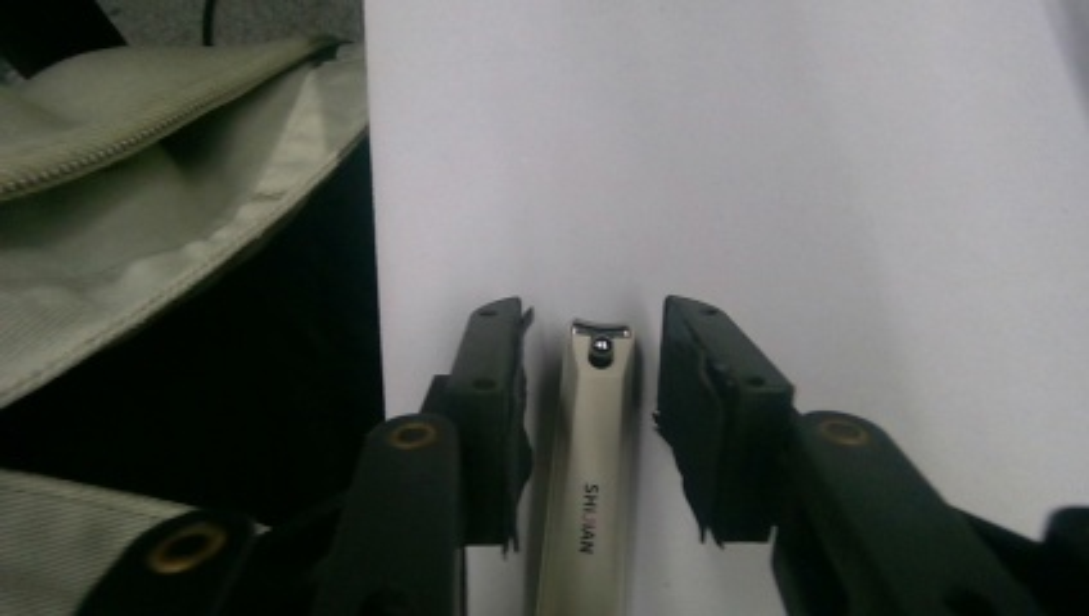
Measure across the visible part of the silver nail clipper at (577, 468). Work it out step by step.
True span ≈ 1.2 cm
Edges: (551, 467), (628, 471)
Span in the image = sqrt((628 - 551)^2 + (471 - 467)^2) = 77 px
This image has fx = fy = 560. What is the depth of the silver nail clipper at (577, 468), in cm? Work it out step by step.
Depth = focal length * true span / span in the image = 560 * 1.2 / 77 = 8.7 cm
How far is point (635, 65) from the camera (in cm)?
12.6
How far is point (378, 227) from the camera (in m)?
0.12
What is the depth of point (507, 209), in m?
0.12
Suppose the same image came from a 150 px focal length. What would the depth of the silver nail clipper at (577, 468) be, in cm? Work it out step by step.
Depth = focal length * true span / span in the image = 150 * 1.2 / 77 = 2.3 cm
